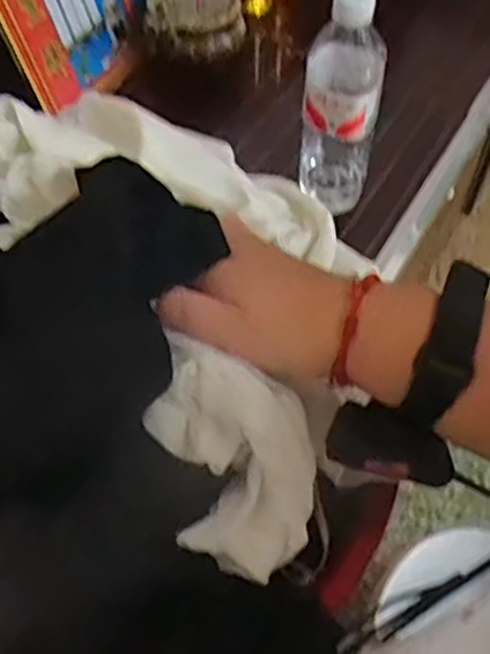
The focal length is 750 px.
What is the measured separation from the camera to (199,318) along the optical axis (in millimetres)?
387

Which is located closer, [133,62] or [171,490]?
[171,490]

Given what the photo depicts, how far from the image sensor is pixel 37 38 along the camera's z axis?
764 millimetres

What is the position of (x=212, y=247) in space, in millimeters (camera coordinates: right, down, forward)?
(-18, -43, 406)

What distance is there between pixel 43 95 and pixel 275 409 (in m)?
0.537

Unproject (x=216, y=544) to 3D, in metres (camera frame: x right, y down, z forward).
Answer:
(-0.014, 0.107, 0.367)

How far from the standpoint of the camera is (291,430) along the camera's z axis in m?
0.383

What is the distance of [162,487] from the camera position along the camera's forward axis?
1.365 ft

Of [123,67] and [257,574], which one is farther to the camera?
[123,67]

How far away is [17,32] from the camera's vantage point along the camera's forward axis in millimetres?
745

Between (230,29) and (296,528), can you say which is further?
(230,29)

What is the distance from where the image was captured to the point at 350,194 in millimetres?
752

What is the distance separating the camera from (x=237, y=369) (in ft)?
1.231

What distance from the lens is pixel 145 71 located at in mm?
851

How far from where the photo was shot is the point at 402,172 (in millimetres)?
1271

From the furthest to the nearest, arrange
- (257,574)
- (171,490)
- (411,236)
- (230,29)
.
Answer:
(411,236) > (230,29) > (171,490) > (257,574)

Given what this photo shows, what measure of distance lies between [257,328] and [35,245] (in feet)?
0.409

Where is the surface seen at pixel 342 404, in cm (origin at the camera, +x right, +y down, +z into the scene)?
(5.8, 4.6, 44.0)

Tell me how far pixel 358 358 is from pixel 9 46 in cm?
54.8

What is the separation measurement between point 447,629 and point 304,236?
0.297 m

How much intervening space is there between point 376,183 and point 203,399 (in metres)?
1.006

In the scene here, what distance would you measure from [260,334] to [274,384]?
27 mm

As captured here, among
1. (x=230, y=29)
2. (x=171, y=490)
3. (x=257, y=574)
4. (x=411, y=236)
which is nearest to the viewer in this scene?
(x=257, y=574)
